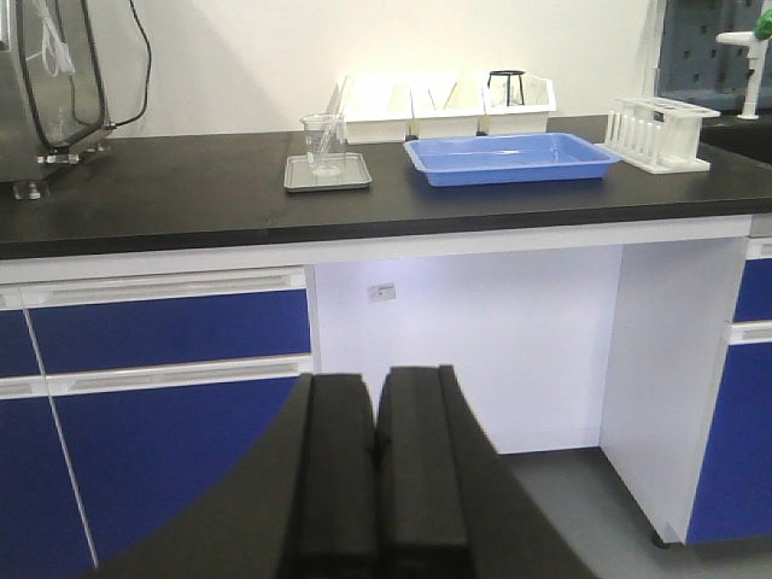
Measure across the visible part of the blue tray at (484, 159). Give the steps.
Actual size ≈ 32.6 cm
Edge pixels: (414, 163), (611, 153)
Size in pixels = sqrt((611 - 414)^2 + (163 - 153)^2) = 197 px
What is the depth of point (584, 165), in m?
0.944
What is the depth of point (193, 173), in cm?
110.4
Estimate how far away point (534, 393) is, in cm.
138.9
